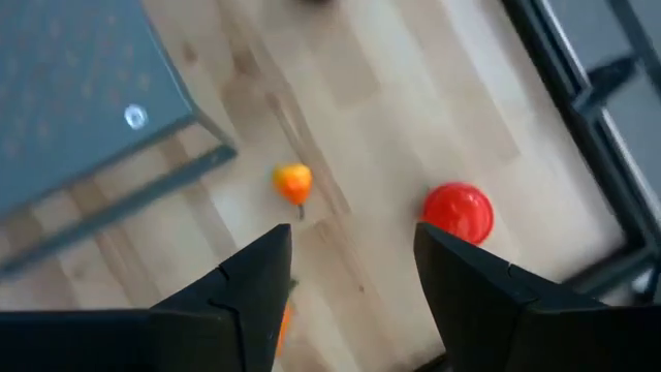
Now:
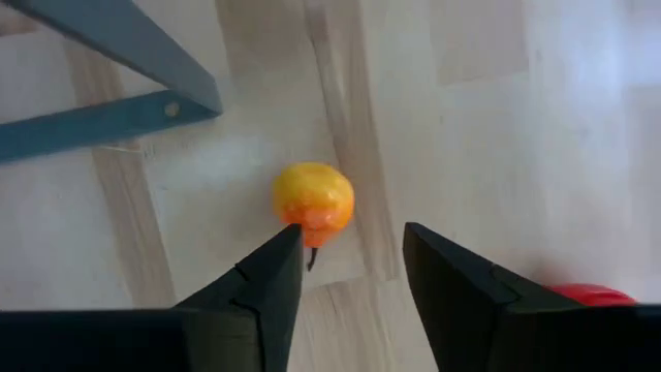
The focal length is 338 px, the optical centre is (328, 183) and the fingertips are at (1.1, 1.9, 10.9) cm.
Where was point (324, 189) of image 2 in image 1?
[295, 172]
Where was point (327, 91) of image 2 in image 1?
[286, 129]
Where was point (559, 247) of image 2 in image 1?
[429, 167]
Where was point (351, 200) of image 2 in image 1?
[310, 175]
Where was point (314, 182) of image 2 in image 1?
[289, 170]
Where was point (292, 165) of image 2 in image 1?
[277, 166]
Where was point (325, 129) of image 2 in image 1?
[290, 147]
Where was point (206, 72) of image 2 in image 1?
[227, 137]
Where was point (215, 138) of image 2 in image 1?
[238, 167]
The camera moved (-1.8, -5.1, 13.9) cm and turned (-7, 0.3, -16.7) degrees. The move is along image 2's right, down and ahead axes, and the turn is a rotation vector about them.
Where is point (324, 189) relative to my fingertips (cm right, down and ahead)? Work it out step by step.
Match in image 1: (295, 172)
Lens distortion: small
Without the rotation = (295, 172) rotated by (7, -0.3, 16.7) degrees = (303, 121)
Shift in y = 121 - 189 = -68 px
Pixels from centre = 121 - 183 = -62 px
Depth = (focal length · move down - pixels from centre · move ahead) / shift = (338 · (-5.1) - (-62) · 13.9) / (-68) = (-1723.8 - (-861.8)) / (-68) = -862 / (-68) = 12.7 cm
Right of the camera = (x - centre x) · depth / focal length = (324 - 328) · 12.7 / 338 = -0.2 cm
Down from the camera = (y - centre y) · depth / focal length = (189 - 183) · 12.7 / 338 = 0.2 cm
From the fingertips = (right, down, depth) - fingertips = (-0.2, 0.2, 12.7) - (1.1, 1.9, 10.9) = (-1.3, -1.7, 1.8) cm
Between the fingers? no
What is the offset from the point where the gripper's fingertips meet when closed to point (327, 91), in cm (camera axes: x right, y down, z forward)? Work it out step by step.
Match in image 1: (286, 129)
Lens distortion: small, but the point shifts too little to triangulate reliably
Estimated depth ≈ 14.6 cm
Right of the camera = (x - centre x) · depth / focal length = (327 - 328) · 14.6 / 338 = 0.0 cm
Down from the camera = (y - centre y) · depth / focal length = (91 - 183) · 14.6 / 338 = -4.0 cm
From the fingertips = (right, down, depth) - fingertips = (0.0, -4.0, 14.6) - (1.1, 1.9, 10.9) = (-1.1, -5.9, 3.7) cm
Between the fingers? no
